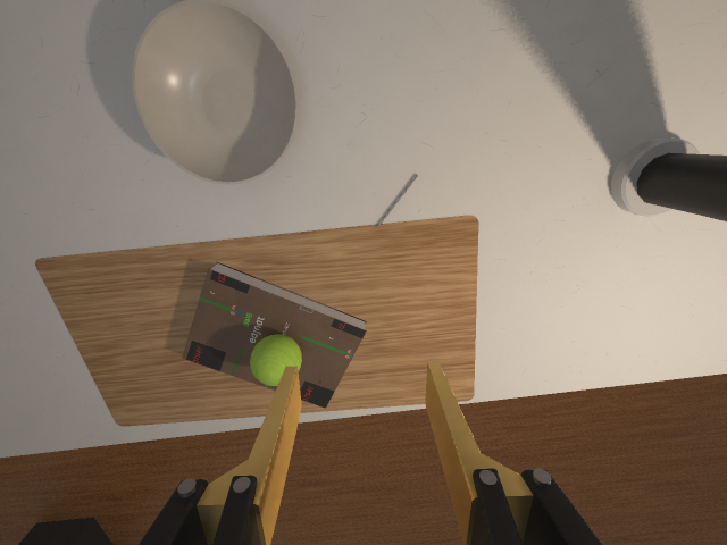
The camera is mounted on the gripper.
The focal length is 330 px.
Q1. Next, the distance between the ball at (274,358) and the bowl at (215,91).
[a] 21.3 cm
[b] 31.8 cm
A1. [b] 31.8 cm

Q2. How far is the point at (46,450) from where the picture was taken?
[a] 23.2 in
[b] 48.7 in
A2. [a] 23.2 in

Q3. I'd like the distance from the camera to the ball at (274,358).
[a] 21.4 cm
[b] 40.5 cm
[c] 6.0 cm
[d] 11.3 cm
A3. [b] 40.5 cm

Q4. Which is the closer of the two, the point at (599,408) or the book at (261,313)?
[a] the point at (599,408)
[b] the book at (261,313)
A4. [b] the book at (261,313)

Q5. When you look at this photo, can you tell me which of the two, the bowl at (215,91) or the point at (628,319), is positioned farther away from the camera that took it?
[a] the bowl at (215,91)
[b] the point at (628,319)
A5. [b] the point at (628,319)

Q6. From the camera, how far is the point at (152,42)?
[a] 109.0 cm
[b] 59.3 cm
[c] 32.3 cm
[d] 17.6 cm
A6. [c] 32.3 cm

